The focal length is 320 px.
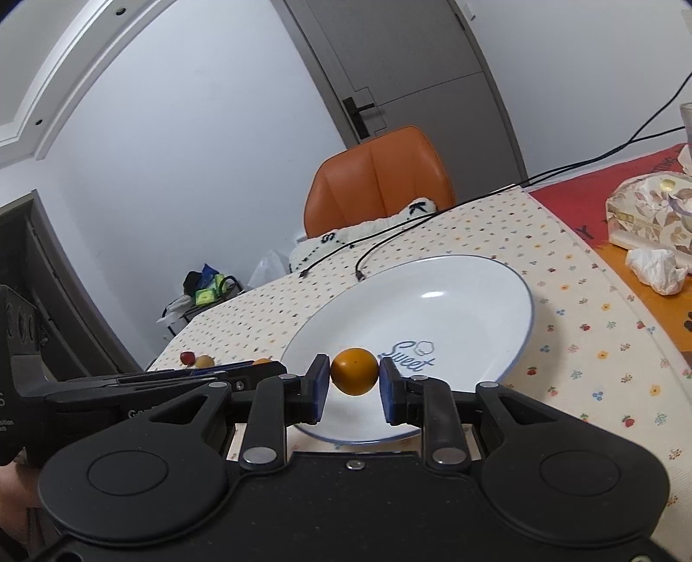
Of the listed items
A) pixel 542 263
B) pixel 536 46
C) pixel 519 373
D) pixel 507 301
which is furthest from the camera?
pixel 536 46

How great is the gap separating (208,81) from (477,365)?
198.0cm

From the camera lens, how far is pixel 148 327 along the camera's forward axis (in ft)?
7.619

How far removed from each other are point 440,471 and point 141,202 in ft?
7.820

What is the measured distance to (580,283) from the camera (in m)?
0.227

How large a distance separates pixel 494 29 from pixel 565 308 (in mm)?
1435

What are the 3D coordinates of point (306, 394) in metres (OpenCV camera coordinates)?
(-0.015, 0.034, 0.096)

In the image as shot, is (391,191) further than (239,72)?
No

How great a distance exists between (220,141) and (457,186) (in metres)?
1.363

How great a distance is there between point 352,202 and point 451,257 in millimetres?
687

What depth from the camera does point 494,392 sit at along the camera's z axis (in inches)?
3.30

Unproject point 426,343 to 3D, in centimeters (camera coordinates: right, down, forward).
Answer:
(5.7, 4.7, 25.5)

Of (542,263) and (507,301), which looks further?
(542,263)

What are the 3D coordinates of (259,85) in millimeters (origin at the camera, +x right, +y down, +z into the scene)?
(-525, -1090, 1457)

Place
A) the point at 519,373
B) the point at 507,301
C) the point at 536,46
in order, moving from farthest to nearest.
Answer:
the point at 536,46 → the point at 507,301 → the point at 519,373

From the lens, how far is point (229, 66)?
1.403 meters

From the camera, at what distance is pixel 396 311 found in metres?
0.307

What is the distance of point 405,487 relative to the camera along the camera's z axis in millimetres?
48

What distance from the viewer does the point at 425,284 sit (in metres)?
0.303

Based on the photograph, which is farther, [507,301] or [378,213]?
[378,213]

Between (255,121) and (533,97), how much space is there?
1398 millimetres

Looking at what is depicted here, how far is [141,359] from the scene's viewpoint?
2377 millimetres

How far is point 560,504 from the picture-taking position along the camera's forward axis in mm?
36
